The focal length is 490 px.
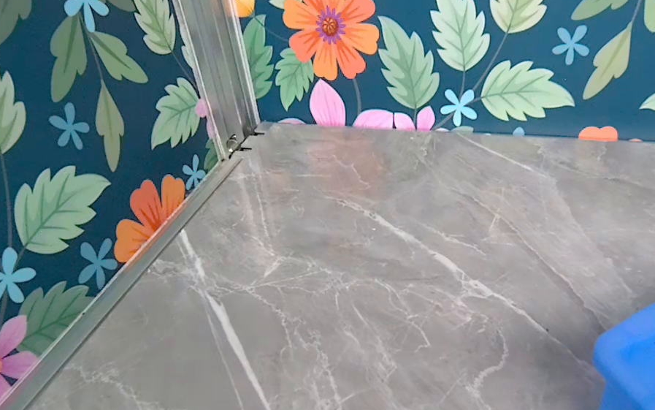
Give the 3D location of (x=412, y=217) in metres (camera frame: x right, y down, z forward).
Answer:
(0.059, 0.009, 0.333)

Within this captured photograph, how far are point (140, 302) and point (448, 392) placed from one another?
0.609 ft

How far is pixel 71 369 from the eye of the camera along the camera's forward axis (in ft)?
0.87

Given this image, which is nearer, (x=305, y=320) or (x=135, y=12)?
(x=305, y=320)

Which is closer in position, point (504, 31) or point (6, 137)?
point (6, 137)

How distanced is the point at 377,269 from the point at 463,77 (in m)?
0.22

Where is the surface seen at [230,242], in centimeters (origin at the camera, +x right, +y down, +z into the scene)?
(-6.3, 2.5, 33.6)

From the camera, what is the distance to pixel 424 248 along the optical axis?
0.30 meters

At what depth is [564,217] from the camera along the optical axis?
0.31 metres

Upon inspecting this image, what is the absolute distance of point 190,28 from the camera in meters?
0.48

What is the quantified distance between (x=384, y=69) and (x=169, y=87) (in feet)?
0.62

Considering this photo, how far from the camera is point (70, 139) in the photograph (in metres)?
0.37

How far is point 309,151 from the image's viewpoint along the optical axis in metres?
0.43

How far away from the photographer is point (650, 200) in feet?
1.02

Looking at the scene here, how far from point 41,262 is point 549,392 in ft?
1.07

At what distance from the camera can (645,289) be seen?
246mm

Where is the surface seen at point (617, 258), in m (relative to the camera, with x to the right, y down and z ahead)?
(0.172, 0.030, 0.270)

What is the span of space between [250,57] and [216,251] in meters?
0.23

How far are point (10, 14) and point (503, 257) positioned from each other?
1.064ft

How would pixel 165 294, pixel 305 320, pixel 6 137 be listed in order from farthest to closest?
pixel 6 137
pixel 165 294
pixel 305 320

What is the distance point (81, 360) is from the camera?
26.9 cm

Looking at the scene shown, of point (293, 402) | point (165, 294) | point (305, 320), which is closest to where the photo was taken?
point (293, 402)

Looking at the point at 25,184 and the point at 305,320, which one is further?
the point at 25,184
